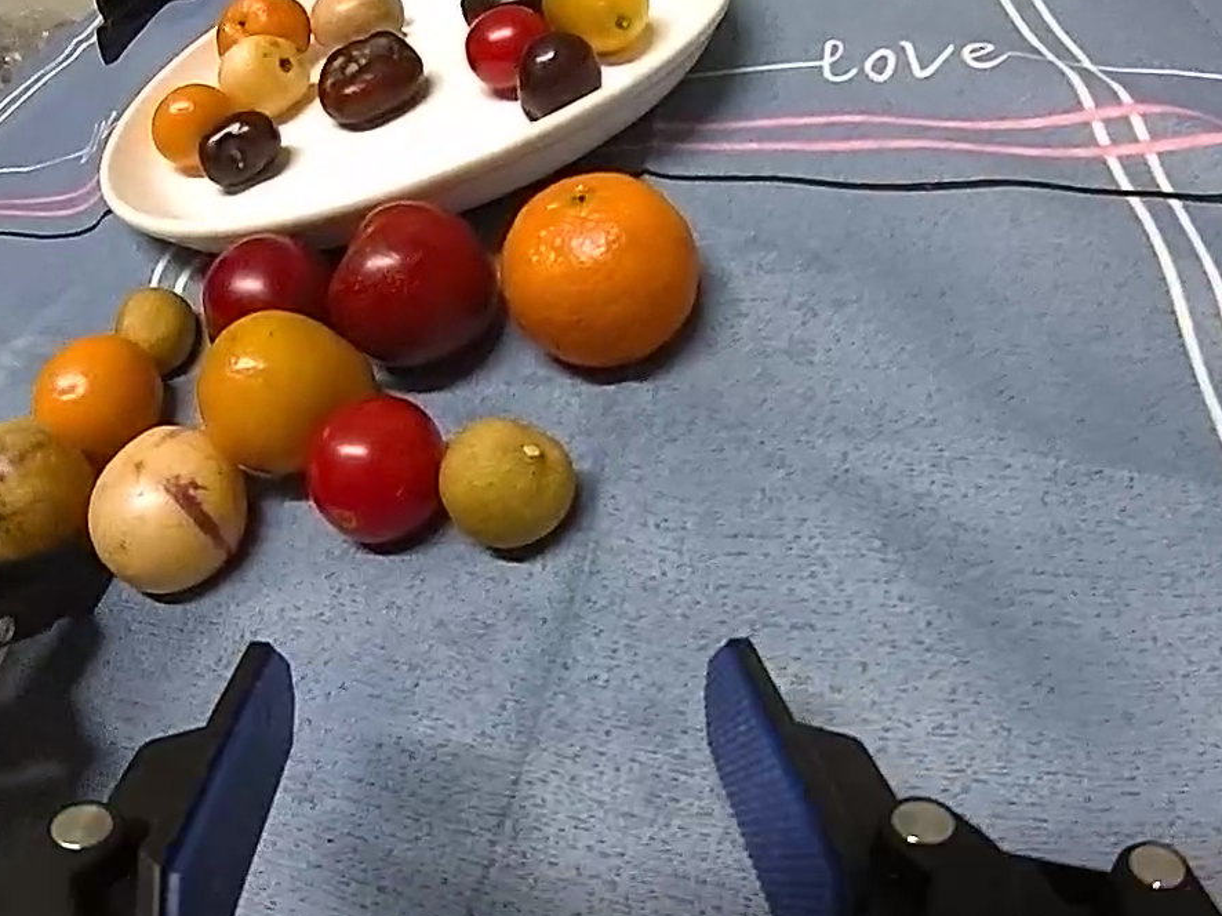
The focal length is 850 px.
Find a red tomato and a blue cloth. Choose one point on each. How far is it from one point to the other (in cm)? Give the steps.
Red tomato: pixel (374, 455), depth ≈ 17.1 cm
Blue cloth: pixel (1217, 530), depth ≈ 12.4 cm
Difference in the image plane ≈ 16.9 cm
Depth difference = 17.1 - 12.4 = 4.7 cm
Distance = √(difference in the image plane² + depth difference²) = √(16.9² + 4.7²) = 17.5 cm
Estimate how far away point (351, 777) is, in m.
0.149
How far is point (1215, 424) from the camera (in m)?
0.137
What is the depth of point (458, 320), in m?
0.202
